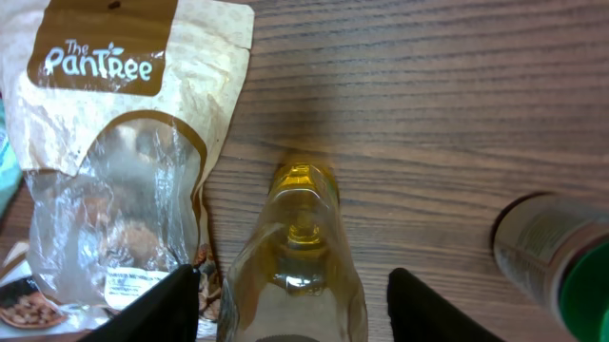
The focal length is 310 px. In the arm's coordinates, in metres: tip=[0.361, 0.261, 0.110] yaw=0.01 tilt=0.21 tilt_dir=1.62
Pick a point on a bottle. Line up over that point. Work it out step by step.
Bottle: pixel (550, 243)
Where the gripper would land: (303, 185)
Gap right in the picture ≈ 0.131 m
Gap up in the picture ≈ -0.017 m
Picture right, in the arm's axes = (cos(yaw), sin(yaw)) = (cos(0.01), sin(0.01)) = (1.000, 0.010)
Picture up, in the arm's axes = (-sin(yaw), cos(yaw)) = (-0.010, 1.000)
Move = gap right × picture right + gap up × picture up = 0.131 × (1.000, 0.010) + (-0.017) × (-0.010, 1.000) = (0.131, -0.016) m
Target = tip + move = (0.361, 0.261) + (0.131, -0.016) = (0.492, 0.245) m
Distance to move = √(0.131² + (-0.016)²) = 0.132 m
Lined up before the move (within 0.02 m)? 0.132 ≥ 0.02, so no
